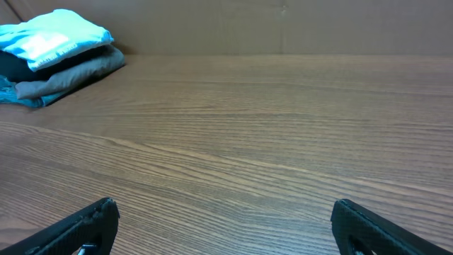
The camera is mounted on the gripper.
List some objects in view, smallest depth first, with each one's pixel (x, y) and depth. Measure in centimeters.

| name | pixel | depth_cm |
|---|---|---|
| black folded cloth | [36, 93] | 51.2 |
| black folded cloth | [15, 69] | 51.2 |
| light blue plastic bag | [45, 40] | 52.3 |
| gray folded cloth | [112, 59] | 63.7 |

